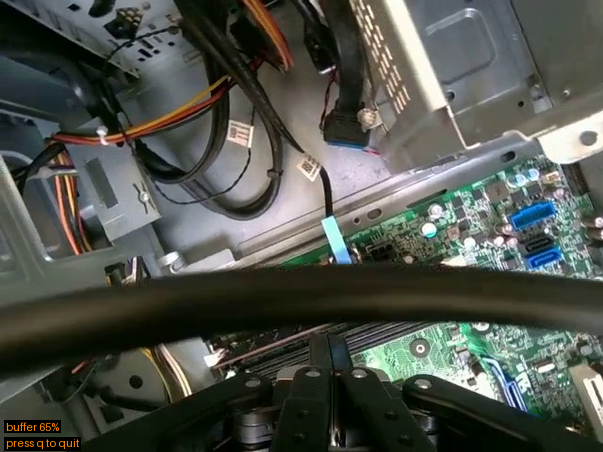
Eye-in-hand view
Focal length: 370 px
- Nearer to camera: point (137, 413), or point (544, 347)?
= point (544, 347)
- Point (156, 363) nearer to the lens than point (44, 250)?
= No.
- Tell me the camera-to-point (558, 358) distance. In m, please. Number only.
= 0.22
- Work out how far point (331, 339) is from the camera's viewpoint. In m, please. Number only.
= 0.15
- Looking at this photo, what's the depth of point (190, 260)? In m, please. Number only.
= 0.25
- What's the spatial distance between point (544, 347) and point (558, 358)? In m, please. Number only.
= 0.01
